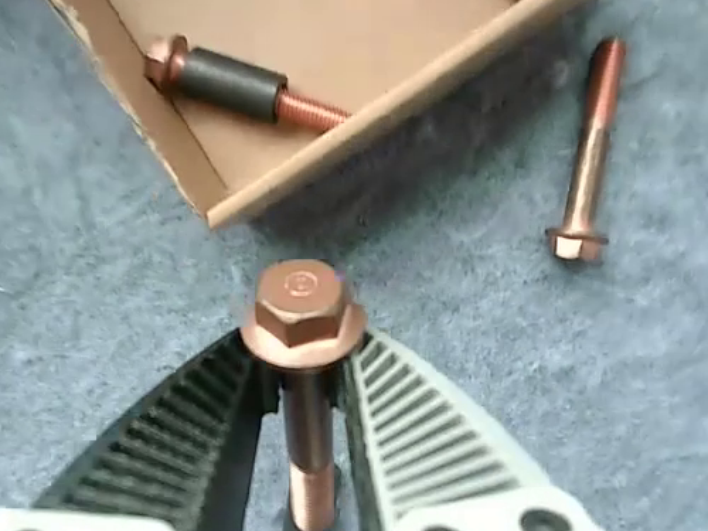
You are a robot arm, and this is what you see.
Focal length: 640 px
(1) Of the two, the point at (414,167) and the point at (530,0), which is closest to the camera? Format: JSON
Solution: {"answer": "point at (530,0)"}
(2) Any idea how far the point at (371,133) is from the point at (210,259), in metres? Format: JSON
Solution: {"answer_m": 0.081}
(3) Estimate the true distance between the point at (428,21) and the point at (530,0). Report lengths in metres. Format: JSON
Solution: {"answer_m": 0.055}
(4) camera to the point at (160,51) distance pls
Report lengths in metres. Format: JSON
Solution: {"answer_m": 0.210}
